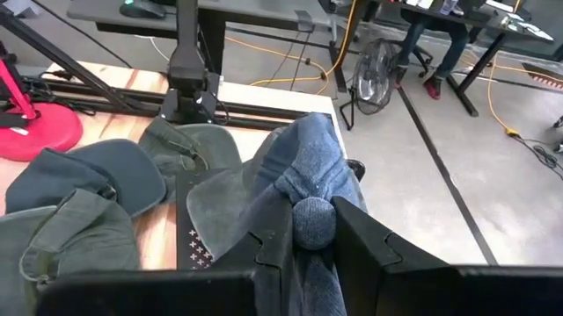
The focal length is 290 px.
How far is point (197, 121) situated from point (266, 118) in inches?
7.36

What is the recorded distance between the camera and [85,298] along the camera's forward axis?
35mm

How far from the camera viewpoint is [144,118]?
0.684 metres

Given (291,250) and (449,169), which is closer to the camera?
(291,250)

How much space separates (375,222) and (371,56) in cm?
231.2

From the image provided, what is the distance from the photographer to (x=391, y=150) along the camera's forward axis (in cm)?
217.8

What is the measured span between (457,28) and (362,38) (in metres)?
1.012

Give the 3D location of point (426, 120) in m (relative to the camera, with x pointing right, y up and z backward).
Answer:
(1.268, 0.339, -2.569)

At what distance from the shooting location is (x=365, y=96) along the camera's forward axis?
2.170 meters

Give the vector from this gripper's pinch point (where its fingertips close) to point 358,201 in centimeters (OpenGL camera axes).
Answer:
(1.8, 0.1, -0.5)

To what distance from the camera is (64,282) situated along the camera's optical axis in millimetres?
34

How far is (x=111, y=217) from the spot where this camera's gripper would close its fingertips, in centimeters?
47.1

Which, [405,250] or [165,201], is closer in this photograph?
[405,250]

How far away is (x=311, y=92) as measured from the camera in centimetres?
247.3

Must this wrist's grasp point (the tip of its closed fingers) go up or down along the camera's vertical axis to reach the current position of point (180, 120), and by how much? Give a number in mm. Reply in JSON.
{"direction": "up", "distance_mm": 107}

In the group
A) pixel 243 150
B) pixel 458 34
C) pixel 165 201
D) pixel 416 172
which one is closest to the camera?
pixel 165 201

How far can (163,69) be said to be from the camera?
7.270 feet

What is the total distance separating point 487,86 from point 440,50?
69.7 centimetres

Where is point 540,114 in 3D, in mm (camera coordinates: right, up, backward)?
(2787, 478, -3088)

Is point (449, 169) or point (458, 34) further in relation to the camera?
point (458, 34)

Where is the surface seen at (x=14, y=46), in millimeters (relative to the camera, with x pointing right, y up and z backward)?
(-1883, 769, -1951)

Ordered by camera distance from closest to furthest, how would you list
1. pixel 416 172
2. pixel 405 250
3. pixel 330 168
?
pixel 405 250
pixel 330 168
pixel 416 172

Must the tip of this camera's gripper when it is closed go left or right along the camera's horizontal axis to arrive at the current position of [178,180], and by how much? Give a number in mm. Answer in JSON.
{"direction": "left", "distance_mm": 169}

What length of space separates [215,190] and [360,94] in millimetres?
1964

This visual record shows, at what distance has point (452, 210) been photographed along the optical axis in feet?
6.258

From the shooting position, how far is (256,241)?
2.70 inches

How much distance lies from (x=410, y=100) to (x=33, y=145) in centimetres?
281.7
